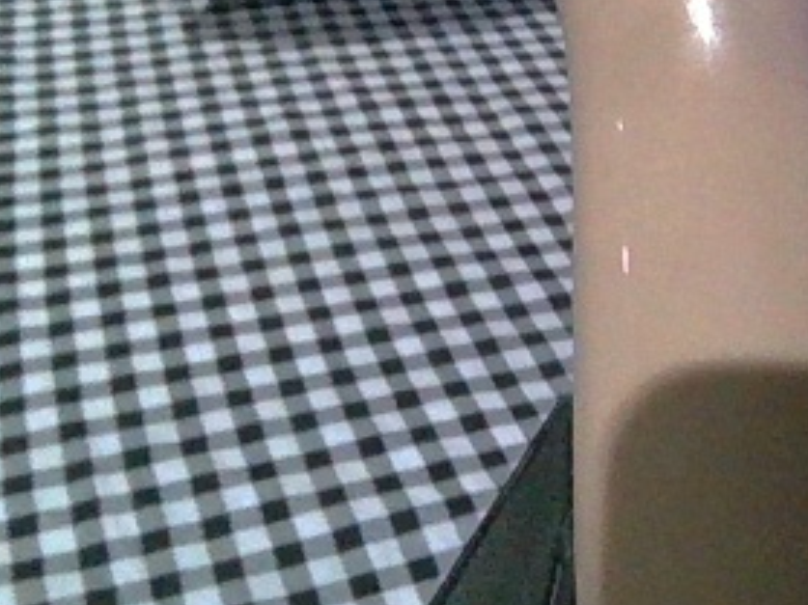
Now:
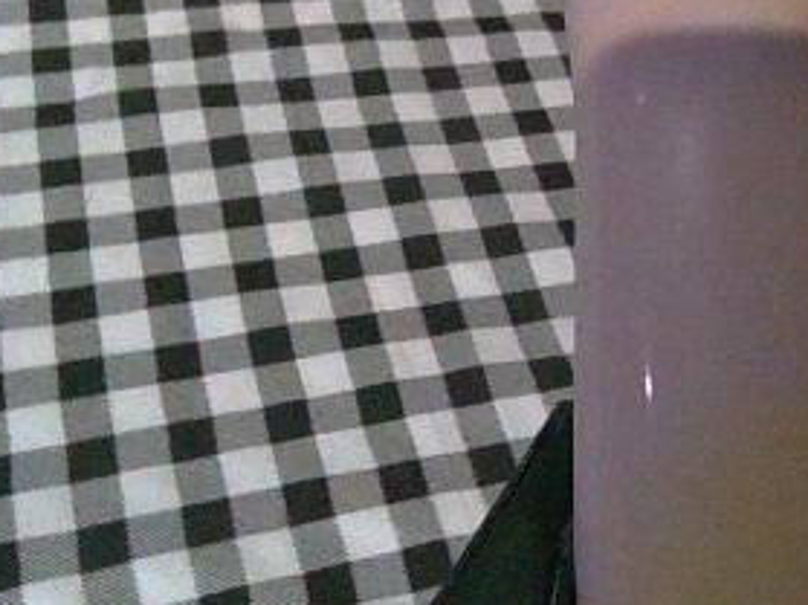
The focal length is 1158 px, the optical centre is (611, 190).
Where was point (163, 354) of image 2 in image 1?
[324, 338]
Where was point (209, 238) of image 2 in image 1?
[340, 287]
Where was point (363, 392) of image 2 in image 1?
[432, 348]
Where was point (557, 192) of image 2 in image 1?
[530, 255]
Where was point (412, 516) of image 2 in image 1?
[464, 398]
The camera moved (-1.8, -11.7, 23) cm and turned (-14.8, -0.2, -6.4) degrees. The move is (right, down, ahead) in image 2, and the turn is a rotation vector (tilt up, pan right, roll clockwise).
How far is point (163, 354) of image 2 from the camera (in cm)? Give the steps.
Match in image 1: (324, 338)
Lens distortion: small
With the camera's turn undone = (324, 338) rotated by (14.8, 0.2, 6.4) degrees = (329, 5)
Parallax in y = 5 − 354 = -349 px
Pixels from centre = 5 − 190 = -185 px
Depth = (focal length × move down − pixels from centre × move ahead) ÷ parallax = (1158 × (-11.7) − (-185) × 23) ÷ (-349) = (-13548.6 − (-4255)) ÷ (-349) = -9293.6 ÷ (-349) = 26.6 cm
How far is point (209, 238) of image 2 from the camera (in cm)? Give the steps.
Match in image 1: (340, 287)
Lens distortion: small
With the camera's turn undone = (340, 287) rotated by (14.8, 0.2, 6.4) degrees = (348, -45)
Parallax in y = -45 − 238 = -283 px
Pixels from centre = -45 − 190 = -235 px
Depth = (focal length × move down − pixels from centre × move ahead) ÷ parallax = (1158 × (-11.7) − (-235) × 23) ÷ (-283) = (-13548.6 − (-5405)) ÷ (-283) = -8143.6 ÷ (-283) = 28.8 cm
